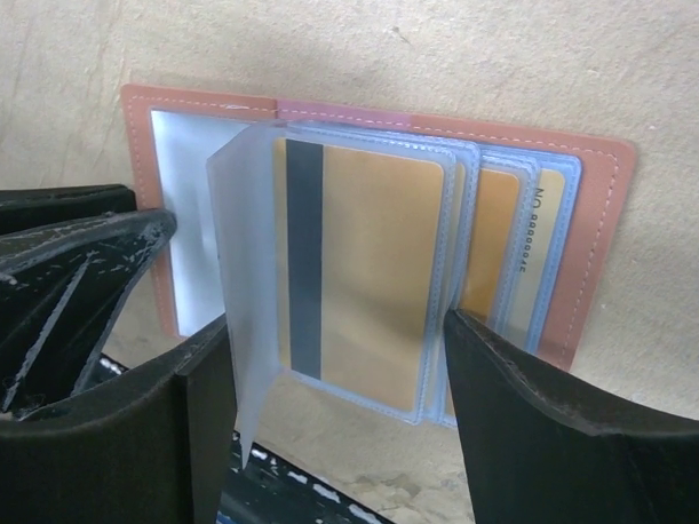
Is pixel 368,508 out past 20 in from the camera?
Nope
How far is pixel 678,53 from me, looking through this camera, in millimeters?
Its depth is about 114 mm.
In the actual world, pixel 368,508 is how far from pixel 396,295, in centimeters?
That's roughly 11.6 cm.
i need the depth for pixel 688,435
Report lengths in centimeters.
Maybe 4.3 cm.
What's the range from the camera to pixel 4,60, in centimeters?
Close to 19.2 cm.
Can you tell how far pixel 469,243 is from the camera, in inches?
Close to 5.8 in.
